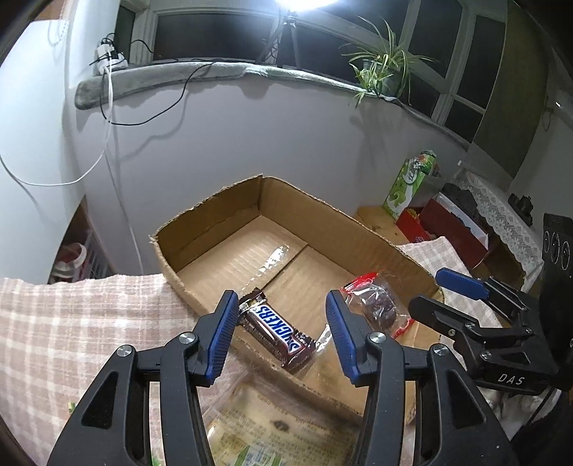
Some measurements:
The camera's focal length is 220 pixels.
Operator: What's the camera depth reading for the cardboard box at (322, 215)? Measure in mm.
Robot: roughly 260 mm
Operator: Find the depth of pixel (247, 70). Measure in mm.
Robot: roughly 395 mm
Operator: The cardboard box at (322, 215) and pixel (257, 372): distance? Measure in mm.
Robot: roughly 184 mm
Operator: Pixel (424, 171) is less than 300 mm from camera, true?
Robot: no
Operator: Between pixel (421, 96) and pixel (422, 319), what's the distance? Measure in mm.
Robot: roughly 2060 mm
